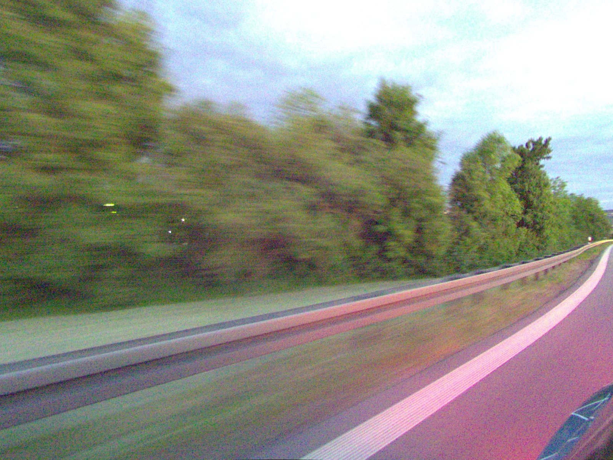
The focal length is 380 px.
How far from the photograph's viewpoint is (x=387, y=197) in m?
16.1

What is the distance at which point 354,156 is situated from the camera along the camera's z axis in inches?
675

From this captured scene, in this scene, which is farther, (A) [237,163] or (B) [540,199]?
(B) [540,199]

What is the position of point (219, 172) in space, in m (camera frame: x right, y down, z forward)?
(-3.15, -2.01, 13.55)

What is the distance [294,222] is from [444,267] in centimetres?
997

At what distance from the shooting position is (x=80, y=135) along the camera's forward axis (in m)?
9.87

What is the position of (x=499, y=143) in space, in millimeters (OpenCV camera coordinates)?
(11683, -5047, 24059)

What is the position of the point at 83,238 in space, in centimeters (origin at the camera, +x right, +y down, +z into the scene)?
(-558, 21, 914)

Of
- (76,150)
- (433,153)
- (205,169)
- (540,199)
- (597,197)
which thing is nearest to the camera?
(205,169)

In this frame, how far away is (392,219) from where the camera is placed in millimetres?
15492

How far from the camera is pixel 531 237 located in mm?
26320

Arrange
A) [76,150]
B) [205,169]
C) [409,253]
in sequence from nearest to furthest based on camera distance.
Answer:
[205,169] < [76,150] < [409,253]

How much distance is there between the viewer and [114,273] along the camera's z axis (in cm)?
1105

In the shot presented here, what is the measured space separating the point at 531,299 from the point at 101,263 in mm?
11646

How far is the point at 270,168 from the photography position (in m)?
15.7

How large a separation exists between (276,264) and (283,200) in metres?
3.20

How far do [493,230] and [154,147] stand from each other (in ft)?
58.8

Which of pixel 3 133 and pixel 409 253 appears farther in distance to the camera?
pixel 409 253

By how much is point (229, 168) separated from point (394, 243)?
721cm

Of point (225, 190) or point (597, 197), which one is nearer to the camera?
point (225, 190)

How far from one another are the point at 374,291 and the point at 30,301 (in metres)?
10.8

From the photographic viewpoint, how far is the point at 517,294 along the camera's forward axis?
8.84 metres

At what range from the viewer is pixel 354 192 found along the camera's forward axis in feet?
44.3
